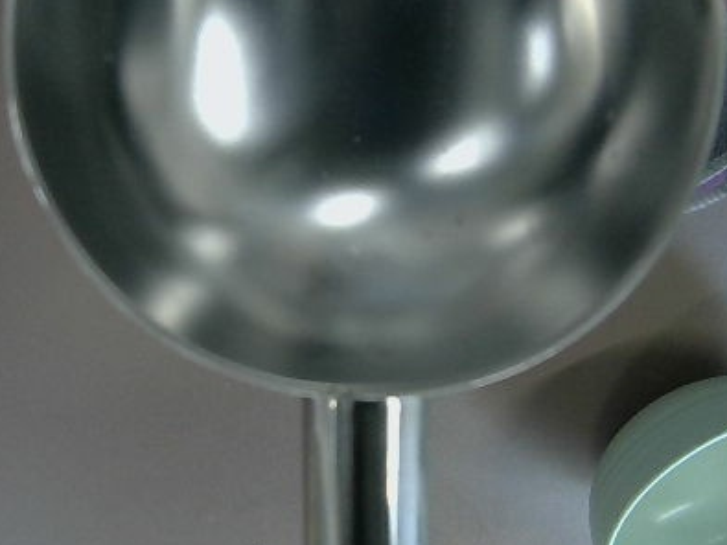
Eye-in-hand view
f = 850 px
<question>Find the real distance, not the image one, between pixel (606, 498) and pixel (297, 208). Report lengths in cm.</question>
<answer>29.6cm</answer>
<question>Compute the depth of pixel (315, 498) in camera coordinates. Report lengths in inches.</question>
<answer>4.4in</answer>
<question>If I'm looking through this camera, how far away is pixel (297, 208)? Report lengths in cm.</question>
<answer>12.8cm</answer>
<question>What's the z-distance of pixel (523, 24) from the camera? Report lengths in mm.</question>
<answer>135mm</answer>
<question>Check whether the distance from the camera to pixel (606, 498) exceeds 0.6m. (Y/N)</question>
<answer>N</answer>
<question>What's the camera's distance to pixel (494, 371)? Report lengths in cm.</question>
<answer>13.3cm</answer>
